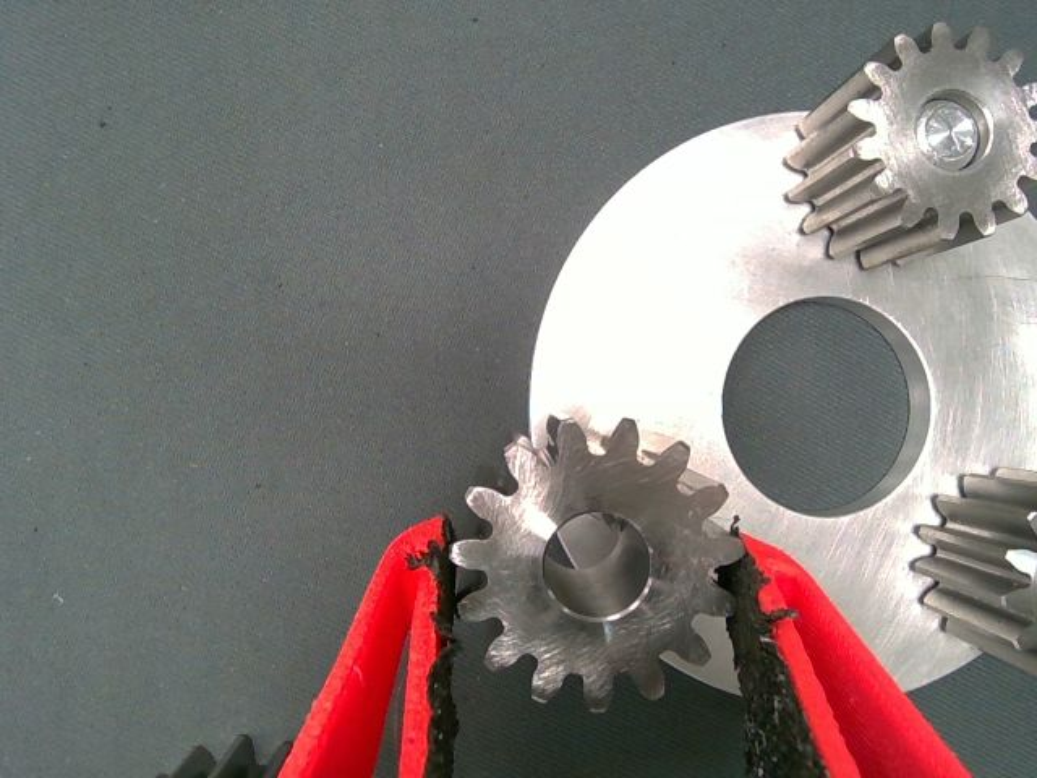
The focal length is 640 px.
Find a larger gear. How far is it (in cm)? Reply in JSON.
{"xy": [600, 619], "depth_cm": 8.7}
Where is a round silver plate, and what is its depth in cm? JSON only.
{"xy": [697, 250], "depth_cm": 14.5}
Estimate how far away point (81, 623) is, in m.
0.140
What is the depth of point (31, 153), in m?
0.141
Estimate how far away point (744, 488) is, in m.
0.145
